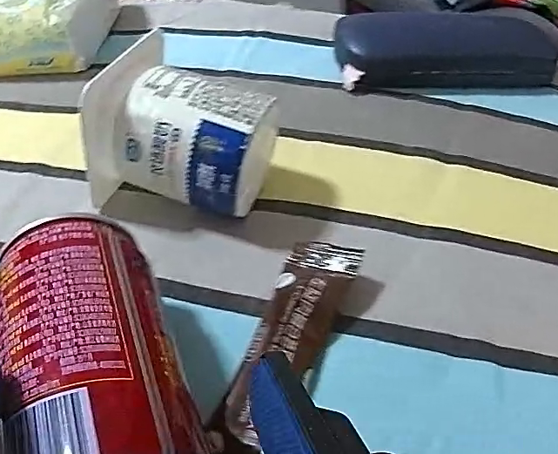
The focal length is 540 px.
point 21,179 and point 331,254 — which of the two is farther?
point 21,179

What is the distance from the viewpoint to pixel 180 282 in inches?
7.48

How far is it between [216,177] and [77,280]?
0.243 feet

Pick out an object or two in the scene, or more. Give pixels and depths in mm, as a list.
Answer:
- tissue pack [10, 19]: 270 mm
- dark blue case [447, 51]: 285 mm
- red can [90, 350]: 112 mm
- tipped white yogurt cup [185, 150]: 186 mm
- brown snack wrapper [306, 308]: 173 mm

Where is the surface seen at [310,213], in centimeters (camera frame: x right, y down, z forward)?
(1.3, -0.5, 21.8)

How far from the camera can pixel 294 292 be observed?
0.577 ft

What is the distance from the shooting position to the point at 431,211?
222 mm

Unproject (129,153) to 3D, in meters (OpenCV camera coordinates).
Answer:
(-0.055, -0.028, 0.194)

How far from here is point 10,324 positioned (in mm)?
120

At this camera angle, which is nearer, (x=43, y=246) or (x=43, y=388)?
(x=43, y=388)

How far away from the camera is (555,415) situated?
0.510ft

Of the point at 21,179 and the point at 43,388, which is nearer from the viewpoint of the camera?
the point at 43,388

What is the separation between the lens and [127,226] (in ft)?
0.687

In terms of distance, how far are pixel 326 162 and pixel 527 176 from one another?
0.101m

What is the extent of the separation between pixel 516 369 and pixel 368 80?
0.174 meters

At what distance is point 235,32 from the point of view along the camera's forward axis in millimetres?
333

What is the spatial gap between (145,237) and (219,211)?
0.104ft

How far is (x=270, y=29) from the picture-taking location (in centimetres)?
33.4
